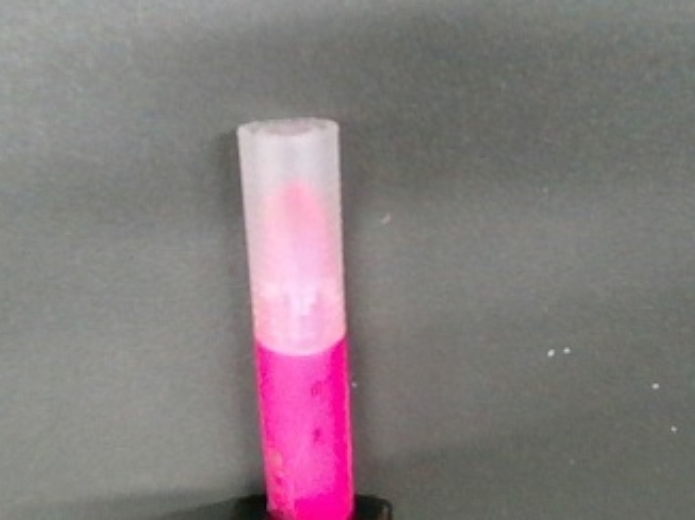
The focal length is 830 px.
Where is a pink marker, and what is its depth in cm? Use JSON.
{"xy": [291, 177], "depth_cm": 12.2}
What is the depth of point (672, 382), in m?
0.156
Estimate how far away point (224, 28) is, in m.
0.128
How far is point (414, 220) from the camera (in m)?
0.141
